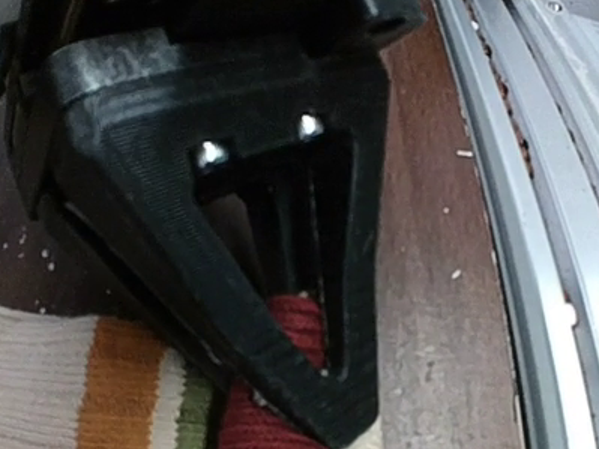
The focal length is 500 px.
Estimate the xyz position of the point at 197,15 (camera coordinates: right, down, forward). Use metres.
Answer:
(-0.015, -0.031, 0.069)

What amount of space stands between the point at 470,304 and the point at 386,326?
2.8 cm

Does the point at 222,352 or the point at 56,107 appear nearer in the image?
the point at 56,107

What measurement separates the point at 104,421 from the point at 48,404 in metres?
0.016

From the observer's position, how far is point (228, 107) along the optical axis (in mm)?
79

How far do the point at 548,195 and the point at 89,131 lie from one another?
0.164 m

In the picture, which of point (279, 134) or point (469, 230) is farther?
point (469, 230)

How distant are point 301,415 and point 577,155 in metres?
0.170

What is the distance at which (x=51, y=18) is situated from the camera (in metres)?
0.070

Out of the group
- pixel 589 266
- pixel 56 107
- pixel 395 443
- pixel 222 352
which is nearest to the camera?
pixel 56 107

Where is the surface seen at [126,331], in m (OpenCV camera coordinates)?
(-0.044, 0.026, 0.122)

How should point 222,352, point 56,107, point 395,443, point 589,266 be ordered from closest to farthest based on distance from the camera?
point 56,107 < point 222,352 < point 395,443 < point 589,266

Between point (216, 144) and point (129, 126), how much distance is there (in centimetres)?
1.5

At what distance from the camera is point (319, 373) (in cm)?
9.2

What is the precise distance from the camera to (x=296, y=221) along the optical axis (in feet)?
0.340

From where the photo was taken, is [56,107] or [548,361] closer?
[56,107]

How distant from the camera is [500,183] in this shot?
177 millimetres

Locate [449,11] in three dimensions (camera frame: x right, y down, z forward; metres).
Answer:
(0.082, -0.123, 0.263)

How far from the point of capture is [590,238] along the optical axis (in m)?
0.162

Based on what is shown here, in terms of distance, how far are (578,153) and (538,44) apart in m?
0.093

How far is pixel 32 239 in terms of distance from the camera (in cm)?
15.0

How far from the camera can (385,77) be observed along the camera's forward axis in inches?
3.96

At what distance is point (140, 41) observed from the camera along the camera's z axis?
0.230 feet
